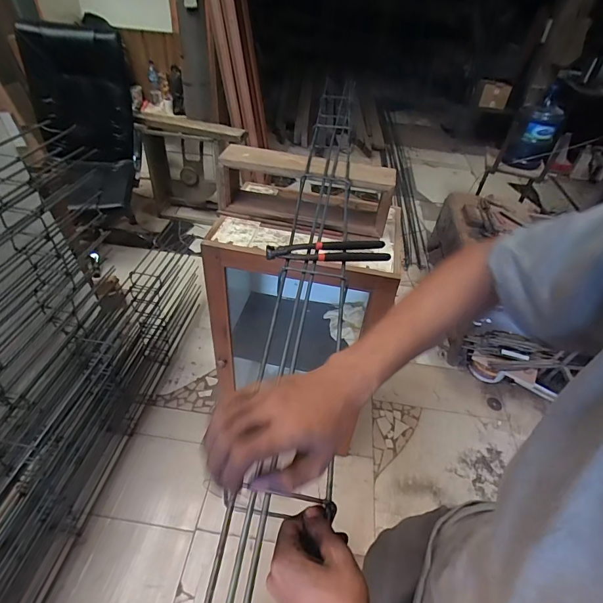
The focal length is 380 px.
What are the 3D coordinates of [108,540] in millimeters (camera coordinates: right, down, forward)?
(-631, 784, 1249)

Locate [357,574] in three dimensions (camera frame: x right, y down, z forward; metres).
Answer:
(0.045, 0.219, 0.306)

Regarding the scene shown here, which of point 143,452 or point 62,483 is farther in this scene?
point 143,452

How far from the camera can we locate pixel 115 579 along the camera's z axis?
1.175 metres

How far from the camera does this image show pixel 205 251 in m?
0.962

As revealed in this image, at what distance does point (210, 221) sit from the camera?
9.257 ft

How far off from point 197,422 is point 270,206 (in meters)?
0.991

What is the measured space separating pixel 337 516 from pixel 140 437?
82.1 cm

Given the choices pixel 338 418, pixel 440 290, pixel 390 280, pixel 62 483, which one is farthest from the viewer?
pixel 62 483

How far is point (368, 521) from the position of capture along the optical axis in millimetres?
1348

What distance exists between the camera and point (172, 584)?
117.4cm

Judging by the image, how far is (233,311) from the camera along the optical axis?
152.6 centimetres

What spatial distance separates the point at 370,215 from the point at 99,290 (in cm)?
153.0

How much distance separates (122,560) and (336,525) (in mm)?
699

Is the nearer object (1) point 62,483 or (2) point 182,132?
(1) point 62,483

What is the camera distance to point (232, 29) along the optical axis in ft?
7.824

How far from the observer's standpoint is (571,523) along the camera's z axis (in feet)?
0.822

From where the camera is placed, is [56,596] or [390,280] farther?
[56,596]

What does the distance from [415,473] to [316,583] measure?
4.335 feet

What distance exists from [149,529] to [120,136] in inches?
84.95

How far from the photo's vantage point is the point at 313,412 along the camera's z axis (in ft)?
0.968

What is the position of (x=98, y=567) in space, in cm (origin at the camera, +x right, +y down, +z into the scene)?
(-63.6, 83.6, 119.8)

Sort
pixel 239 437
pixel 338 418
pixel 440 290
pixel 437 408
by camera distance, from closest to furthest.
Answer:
pixel 239 437 < pixel 338 418 < pixel 440 290 < pixel 437 408
